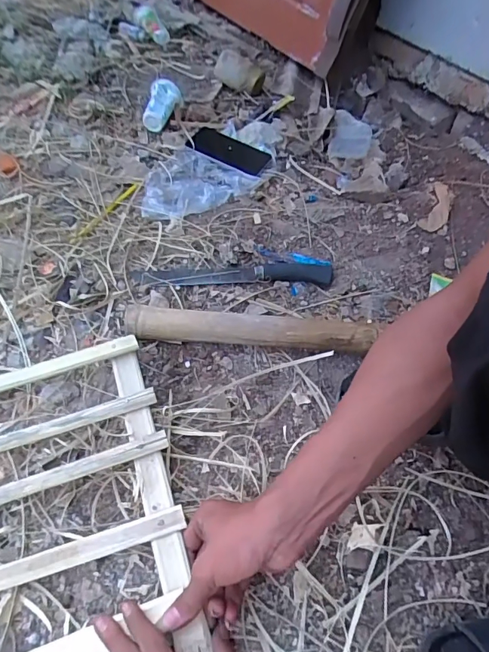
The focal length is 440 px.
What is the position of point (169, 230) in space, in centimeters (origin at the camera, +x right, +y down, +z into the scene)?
(-12.0, -15.3, 69.7)

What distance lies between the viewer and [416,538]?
17.09 inches

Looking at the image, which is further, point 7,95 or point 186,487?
point 7,95

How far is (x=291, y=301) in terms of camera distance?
0.643 metres

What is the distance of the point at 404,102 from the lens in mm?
1143

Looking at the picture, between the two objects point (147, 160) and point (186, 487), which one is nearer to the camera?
point (186, 487)

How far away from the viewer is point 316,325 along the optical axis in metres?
0.545

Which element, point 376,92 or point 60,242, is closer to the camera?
point 60,242

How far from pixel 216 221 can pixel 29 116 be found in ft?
1.514

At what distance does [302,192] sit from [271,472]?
53.1 cm

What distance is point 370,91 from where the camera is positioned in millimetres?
1128

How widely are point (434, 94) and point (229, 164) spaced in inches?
25.31

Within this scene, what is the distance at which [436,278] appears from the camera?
671mm

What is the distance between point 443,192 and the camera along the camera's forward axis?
769 millimetres

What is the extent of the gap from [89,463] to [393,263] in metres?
0.526

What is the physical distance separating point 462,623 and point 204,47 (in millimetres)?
1243

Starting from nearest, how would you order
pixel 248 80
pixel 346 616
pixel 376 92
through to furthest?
pixel 346 616 → pixel 248 80 → pixel 376 92

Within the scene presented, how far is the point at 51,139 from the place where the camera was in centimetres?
81.5

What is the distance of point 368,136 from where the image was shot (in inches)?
38.41

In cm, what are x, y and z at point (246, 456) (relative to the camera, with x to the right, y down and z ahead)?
(0.2, 14.4, 47.8)

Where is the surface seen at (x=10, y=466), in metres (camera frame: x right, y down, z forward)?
(-0.242, 0.146, 0.452)

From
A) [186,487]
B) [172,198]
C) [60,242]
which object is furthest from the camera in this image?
[172,198]

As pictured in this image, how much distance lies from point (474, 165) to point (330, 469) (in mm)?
789
